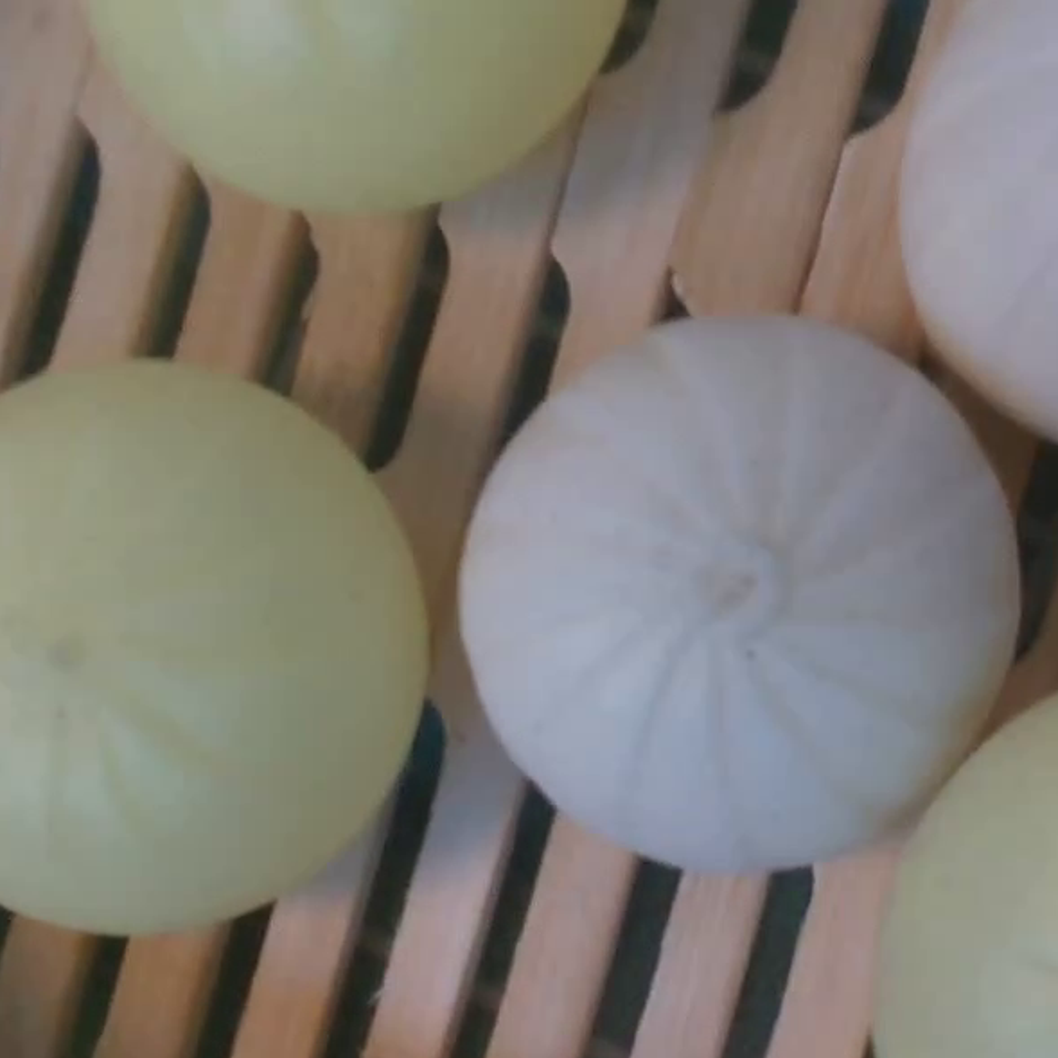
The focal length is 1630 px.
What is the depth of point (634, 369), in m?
0.143
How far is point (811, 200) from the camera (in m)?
0.170
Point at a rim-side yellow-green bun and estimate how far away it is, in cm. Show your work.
Position in the image: (133, 634)
Opposite edges: (93, 370), (179, 928)
Span in pixels = √((179 - 93)² + (928 - 370)²) = 565 px
Physical span ≈ 5.2 cm
Distance from the camera = focal length × physical span / span in pixels = 1630 × 5.2 / 565 = 15.0 cm
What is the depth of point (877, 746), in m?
0.141
